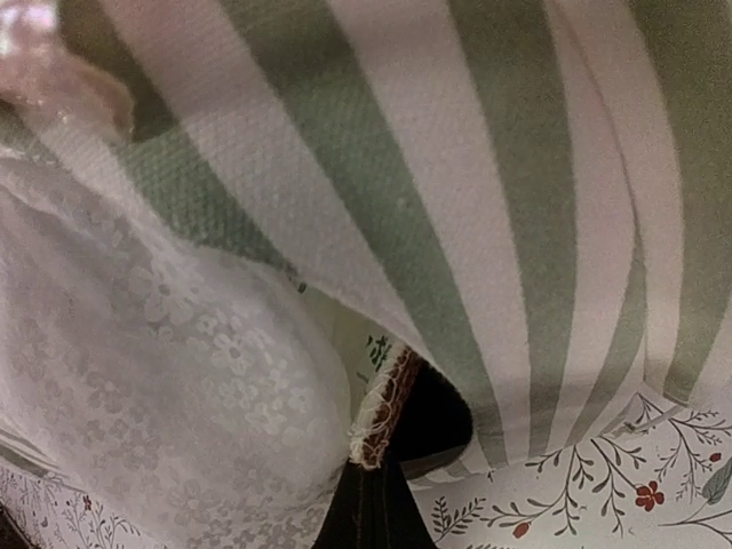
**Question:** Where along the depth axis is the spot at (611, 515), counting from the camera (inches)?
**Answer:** About 6.5 inches from the camera.

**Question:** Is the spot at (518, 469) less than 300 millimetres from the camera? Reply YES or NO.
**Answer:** YES

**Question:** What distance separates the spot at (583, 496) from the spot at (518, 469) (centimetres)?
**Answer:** Looks like 4.4 centimetres.

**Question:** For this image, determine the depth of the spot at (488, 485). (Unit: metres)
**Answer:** The spot at (488, 485) sits about 0.199 metres away.

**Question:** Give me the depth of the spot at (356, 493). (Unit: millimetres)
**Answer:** Estimated at 73 millimetres.

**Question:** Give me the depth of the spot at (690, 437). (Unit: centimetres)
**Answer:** 16.2 centimetres from the camera.

